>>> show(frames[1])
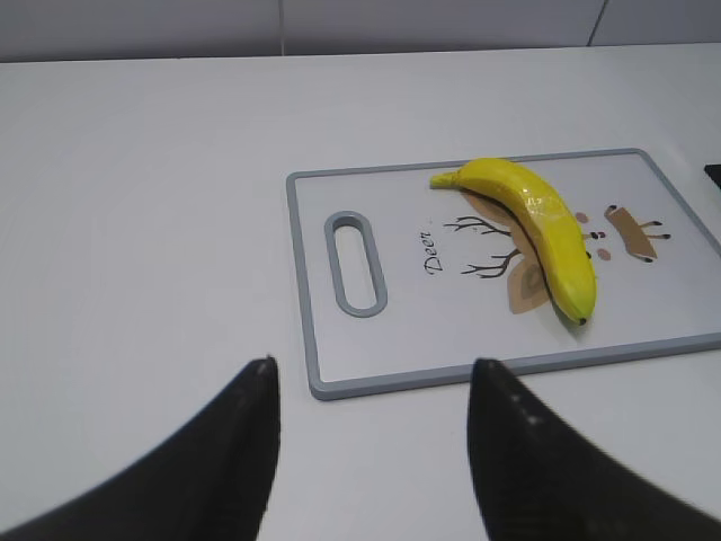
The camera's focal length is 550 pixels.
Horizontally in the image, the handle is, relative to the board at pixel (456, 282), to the left.
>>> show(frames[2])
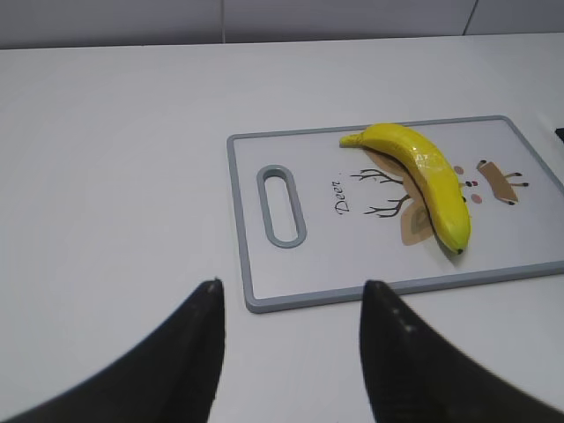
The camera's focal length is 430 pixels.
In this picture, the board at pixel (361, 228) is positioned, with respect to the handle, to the right.
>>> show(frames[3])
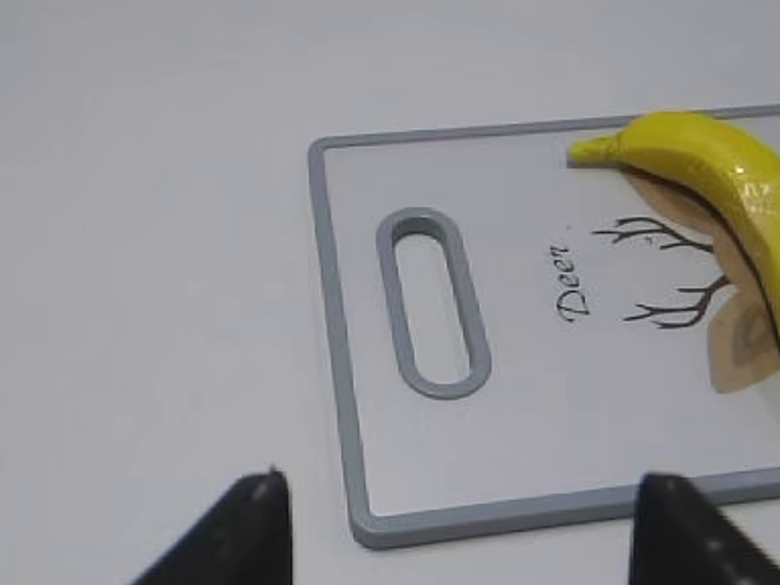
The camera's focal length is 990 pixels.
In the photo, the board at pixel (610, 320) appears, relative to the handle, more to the right.
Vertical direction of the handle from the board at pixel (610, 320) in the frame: up
